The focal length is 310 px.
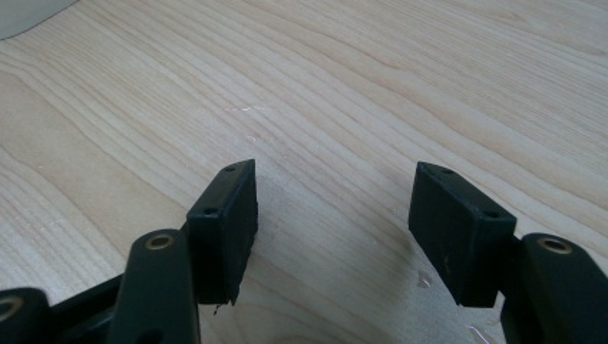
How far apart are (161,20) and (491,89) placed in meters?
0.172

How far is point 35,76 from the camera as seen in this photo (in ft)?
0.443

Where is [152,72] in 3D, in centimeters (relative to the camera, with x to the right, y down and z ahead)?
(-6.9, -4.5, 14.2)

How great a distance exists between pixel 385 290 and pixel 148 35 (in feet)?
0.520

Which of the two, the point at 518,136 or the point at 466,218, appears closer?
the point at 466,218

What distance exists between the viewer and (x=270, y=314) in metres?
0.095

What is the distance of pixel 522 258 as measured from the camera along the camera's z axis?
62mm

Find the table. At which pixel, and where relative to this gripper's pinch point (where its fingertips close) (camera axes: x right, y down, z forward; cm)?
(359,86), offset (1.7, -4.7, 3.5)

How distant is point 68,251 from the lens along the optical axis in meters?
0.099

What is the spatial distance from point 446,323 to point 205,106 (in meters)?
0.121

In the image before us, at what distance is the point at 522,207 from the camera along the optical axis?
0.397 ft

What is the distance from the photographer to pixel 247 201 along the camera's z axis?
0.083 meters

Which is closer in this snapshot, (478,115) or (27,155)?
(27,155)

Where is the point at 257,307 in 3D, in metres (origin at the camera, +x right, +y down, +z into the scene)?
(-0.014, 0.042, 0.095)

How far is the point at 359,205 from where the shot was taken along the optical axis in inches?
4.55

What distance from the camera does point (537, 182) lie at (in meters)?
0.127

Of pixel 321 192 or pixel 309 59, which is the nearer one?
pixel 321 192

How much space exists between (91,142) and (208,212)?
0.084 m
